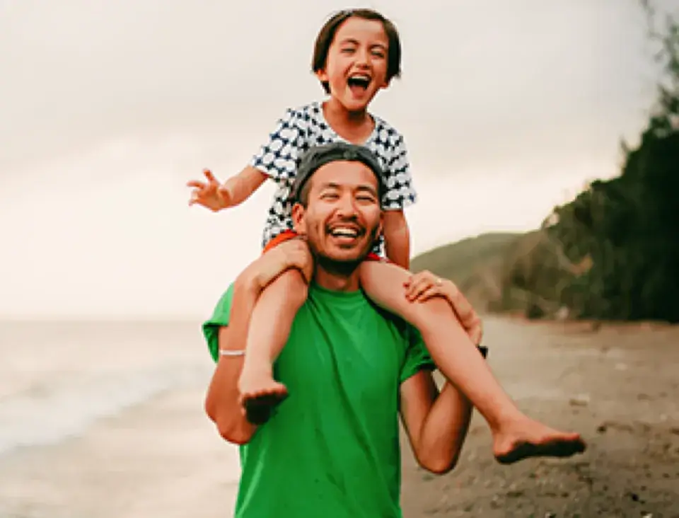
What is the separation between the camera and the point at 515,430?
4.31 feet

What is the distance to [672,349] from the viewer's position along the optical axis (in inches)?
185

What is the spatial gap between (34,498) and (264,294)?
2951 mm

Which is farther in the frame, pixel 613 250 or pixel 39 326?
pixel 39 326

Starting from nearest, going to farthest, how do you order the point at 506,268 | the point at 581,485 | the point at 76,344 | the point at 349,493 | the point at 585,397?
the point at 349,493, the point at 581,485, the point at 585,397, the point at 506,268, the point at 76,344

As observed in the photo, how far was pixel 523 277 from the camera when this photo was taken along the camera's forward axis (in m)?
6.95

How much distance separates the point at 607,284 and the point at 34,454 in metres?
3.95

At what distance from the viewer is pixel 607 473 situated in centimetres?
300

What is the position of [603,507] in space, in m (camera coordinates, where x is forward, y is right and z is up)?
(2.75, 0.87, -0.82)

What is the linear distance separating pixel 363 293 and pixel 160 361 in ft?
25.3

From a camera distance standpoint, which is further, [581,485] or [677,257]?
[677,257]

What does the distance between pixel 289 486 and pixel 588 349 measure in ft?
13.2

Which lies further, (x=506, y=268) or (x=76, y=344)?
(x=76, y=344)

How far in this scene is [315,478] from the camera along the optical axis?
1425 mm

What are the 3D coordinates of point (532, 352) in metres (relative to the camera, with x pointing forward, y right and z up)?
(5.12, 1.19, -0.58)

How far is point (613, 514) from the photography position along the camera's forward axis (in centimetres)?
269

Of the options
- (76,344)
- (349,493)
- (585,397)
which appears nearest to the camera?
(349,493)

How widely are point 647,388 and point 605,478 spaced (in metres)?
1.15

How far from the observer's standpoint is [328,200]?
1.47 metres

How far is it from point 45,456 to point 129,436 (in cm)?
56

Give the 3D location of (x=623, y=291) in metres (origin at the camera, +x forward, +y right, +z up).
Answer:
(5.80, 1.98, -0.22)

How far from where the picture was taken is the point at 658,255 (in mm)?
5582

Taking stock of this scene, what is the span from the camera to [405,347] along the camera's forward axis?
1535 mm
